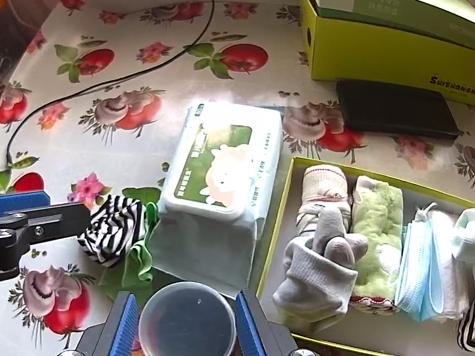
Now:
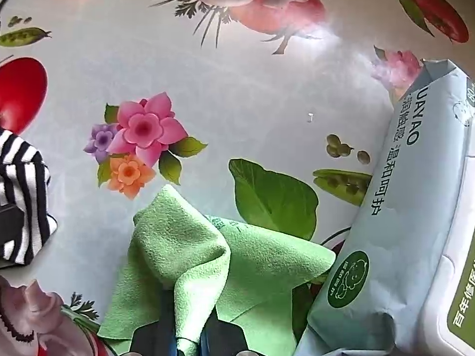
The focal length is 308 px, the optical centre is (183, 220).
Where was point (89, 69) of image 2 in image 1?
[61, 171]
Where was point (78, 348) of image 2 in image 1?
[72, 288]
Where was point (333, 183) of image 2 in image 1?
hidden
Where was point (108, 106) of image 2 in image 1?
[71, 185]
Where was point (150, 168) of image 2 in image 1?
[92, 203]
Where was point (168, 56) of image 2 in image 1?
[93, 155]
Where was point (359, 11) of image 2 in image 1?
[181, 92]
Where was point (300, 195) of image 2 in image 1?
[153, 192]
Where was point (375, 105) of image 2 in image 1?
hidden
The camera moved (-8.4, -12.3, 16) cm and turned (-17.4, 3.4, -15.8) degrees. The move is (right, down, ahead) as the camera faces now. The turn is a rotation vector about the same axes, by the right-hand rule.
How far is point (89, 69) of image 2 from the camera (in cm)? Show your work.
Match in image 1: (61, 171)
Lens distortion: too large to triangulate
Depth ≈ 16.3 cm
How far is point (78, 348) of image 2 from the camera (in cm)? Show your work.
Match in image 1: (72, 288)
Lens distortion: too large to triangulate
Depth ≈ 14.2 cm
